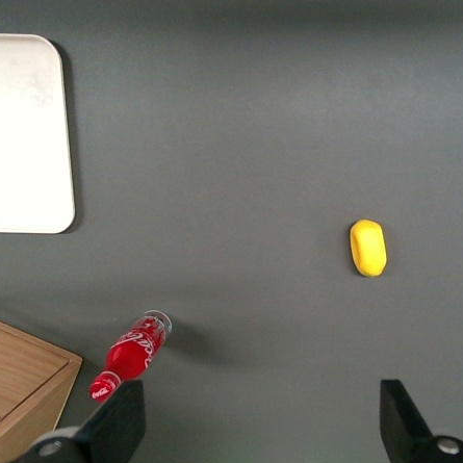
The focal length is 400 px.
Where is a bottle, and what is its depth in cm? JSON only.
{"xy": [130, 354], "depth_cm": 49.9}
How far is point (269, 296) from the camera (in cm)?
61.1
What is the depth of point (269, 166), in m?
0.569
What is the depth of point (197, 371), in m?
0.639
